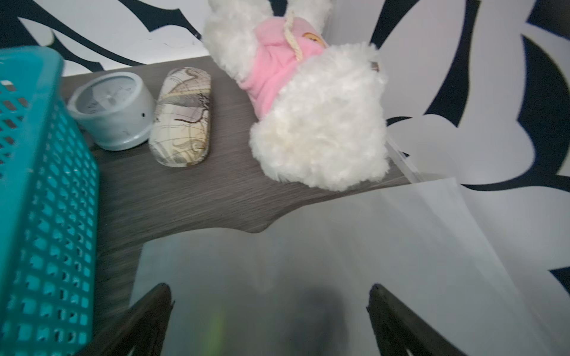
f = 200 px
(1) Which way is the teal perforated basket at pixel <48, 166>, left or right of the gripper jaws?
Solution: Relative to the gripper, the teal perforated basket at pixel <48, 166> is on the left.
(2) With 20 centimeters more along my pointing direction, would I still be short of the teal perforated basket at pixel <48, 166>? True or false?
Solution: false
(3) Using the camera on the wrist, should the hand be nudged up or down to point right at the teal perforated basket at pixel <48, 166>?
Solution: In the gripper's camera frame, the direction toward the teal perforated basket at pixel <48, 166> is up.
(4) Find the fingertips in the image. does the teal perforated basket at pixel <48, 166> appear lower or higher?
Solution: In the image, the teal perforated basket at pixel <48, 166> appears higher than the fingertips.
